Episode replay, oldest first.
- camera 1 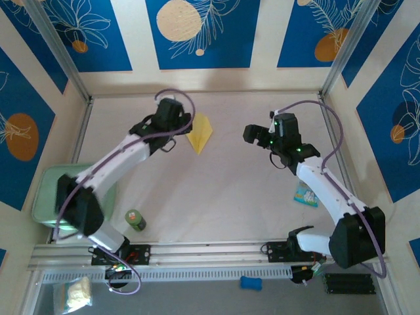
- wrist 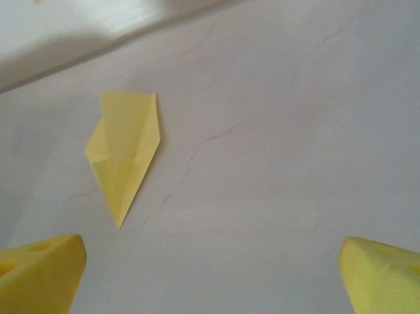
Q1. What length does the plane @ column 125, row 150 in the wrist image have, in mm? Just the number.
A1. 172

